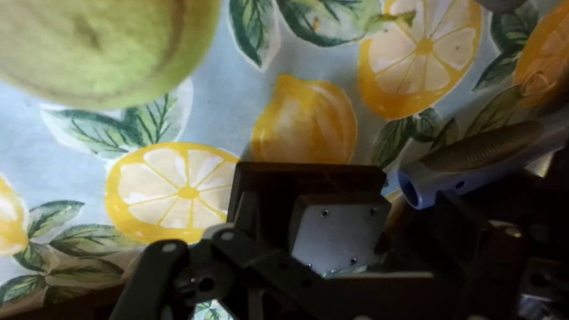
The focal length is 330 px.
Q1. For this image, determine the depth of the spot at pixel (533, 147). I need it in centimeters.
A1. 21.8 cm

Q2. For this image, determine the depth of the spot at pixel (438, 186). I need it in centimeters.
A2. 21.1 cm

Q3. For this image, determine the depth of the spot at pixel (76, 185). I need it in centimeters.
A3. 15.6 cm

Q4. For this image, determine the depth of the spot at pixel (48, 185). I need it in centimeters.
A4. 15.1 cm

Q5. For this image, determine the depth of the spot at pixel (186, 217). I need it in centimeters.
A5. 19.2 cm

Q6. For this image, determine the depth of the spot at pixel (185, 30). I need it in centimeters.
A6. 7.9 cm

